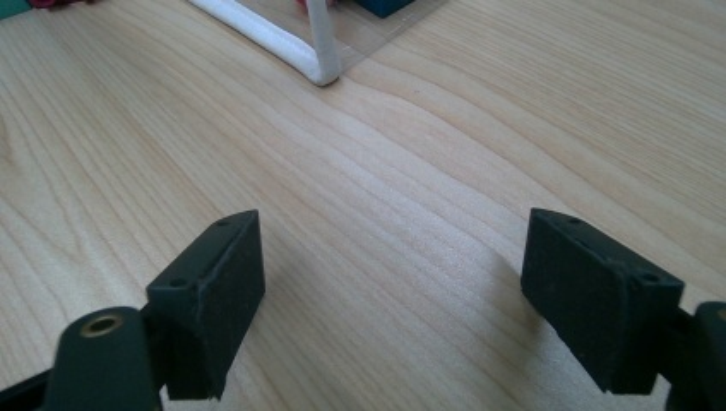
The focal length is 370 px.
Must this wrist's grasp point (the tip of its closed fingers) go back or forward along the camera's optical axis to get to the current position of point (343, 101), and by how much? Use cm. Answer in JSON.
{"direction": "forward", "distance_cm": 2.6}

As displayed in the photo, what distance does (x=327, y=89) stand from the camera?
0.463 ft

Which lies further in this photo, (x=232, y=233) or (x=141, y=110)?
(x=141, y=110)

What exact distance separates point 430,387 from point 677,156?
11.4 centimetres

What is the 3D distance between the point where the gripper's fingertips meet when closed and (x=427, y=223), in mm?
11

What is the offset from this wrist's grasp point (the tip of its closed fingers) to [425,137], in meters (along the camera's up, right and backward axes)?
(0.030, 0.013, -0.017)

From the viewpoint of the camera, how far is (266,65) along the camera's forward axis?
148 millimetres

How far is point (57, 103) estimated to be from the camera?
0.451 ft

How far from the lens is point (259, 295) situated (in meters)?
0.094

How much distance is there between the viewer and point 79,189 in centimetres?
11.9

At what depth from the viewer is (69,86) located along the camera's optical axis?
14.2 cm

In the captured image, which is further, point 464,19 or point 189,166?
point 464,19

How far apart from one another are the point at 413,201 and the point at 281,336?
5.5 centimetres

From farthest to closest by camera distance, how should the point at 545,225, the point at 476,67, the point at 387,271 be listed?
the point at 476,67 → the point at 387,271 → the point at 545,225

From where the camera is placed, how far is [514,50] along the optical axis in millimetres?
153

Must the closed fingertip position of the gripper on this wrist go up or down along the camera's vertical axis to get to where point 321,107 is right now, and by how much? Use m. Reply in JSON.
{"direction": "up", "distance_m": 0.043}

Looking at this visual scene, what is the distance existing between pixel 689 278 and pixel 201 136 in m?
0.157

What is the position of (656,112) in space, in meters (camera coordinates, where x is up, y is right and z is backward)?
(0.034, 0.108, -0.136)

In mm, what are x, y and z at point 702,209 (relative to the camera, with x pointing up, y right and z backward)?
(-1, 106, -115)

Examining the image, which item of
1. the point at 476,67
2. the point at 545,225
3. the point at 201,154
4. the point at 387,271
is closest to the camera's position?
the point at 545,225

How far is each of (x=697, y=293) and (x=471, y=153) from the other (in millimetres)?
74

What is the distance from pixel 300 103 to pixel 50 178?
0.282 ft

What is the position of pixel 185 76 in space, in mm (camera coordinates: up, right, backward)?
(51, -69, -145)

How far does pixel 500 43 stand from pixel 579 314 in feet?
0.417

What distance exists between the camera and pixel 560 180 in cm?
12.1

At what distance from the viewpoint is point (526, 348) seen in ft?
0.311
